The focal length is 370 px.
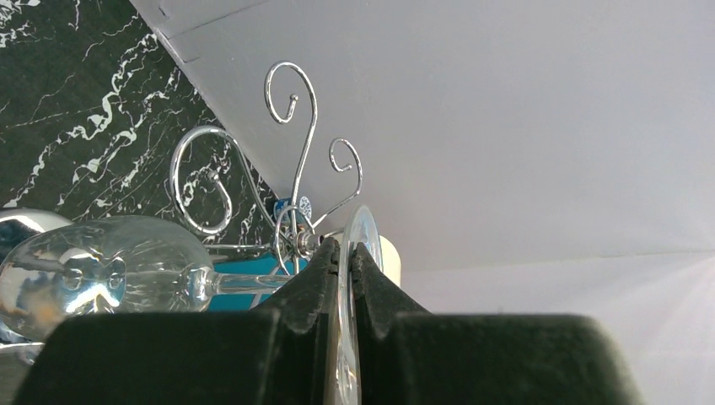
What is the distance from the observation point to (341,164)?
0.81 meters

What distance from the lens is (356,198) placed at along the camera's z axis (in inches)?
34.65

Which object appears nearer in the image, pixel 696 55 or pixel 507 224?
pixel 696 55

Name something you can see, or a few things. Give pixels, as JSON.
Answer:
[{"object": "wine glass", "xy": [127, 270]}]

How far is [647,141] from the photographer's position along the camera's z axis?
0.66 meters

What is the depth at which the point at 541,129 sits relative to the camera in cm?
67.1

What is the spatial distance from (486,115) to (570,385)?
27.63 inches

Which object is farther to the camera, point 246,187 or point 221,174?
point 246,187

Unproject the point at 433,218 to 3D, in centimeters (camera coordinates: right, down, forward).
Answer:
(20.4, 3.0, 90.1)

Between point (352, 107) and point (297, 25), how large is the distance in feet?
0.57

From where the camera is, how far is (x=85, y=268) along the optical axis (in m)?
0.15

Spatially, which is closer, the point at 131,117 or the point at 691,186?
the point at 131,117

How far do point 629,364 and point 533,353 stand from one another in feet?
3.06

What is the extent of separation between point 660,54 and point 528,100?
0.617ft

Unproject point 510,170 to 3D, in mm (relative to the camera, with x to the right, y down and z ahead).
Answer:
(330, -74, 752)

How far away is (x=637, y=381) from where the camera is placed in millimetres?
701

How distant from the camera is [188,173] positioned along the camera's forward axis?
23.97 inches

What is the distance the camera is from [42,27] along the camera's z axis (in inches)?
16.54
